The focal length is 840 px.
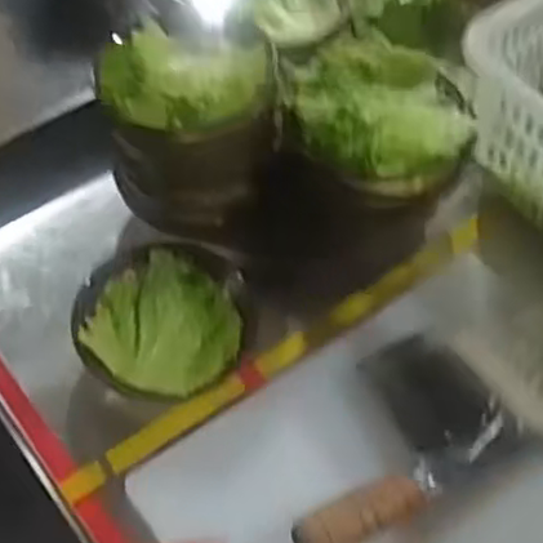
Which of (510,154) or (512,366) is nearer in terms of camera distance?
(510,154)

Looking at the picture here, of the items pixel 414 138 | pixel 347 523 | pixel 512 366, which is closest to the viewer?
pixel 347 523

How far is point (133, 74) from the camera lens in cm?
60.3

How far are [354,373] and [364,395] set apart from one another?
19 millimetres

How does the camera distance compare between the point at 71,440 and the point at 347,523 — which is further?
the point at 71,440

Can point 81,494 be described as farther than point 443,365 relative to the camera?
No

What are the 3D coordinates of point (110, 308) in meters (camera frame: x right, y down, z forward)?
(-0.126, 0.029, 0.654)

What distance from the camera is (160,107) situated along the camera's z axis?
614mm

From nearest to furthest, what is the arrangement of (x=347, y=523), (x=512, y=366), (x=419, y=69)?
1. (x=347, y=523)
2. (x=419, y=69)
3. (x=512, y=366)

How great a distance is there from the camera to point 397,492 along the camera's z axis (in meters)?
0.580

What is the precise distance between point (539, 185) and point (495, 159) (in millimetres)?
45

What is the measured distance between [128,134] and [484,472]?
37.3 cm

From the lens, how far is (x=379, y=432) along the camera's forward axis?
0.633 m

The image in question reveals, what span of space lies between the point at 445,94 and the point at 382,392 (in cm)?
24.1

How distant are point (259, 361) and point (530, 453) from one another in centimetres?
21.8

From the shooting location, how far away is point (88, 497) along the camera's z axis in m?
0.602

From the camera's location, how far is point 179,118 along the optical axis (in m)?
0.623

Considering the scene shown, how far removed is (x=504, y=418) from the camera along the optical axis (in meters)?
0.654

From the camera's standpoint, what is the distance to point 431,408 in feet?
2.143

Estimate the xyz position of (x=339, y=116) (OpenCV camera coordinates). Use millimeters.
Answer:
(50, -113, 617)

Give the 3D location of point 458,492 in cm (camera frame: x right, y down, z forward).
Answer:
(13.5, 16.0, 61.4)

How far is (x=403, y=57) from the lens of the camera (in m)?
0.687

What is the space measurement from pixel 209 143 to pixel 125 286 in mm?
132
